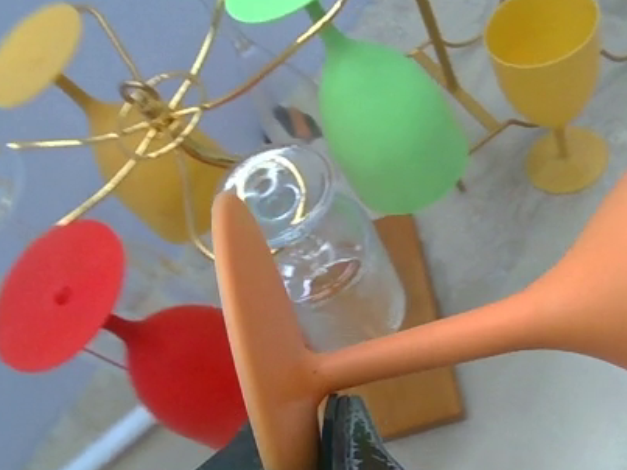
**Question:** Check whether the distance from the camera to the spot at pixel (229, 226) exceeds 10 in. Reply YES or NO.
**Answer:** NO

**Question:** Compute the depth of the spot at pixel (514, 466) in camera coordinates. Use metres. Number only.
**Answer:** 0.497

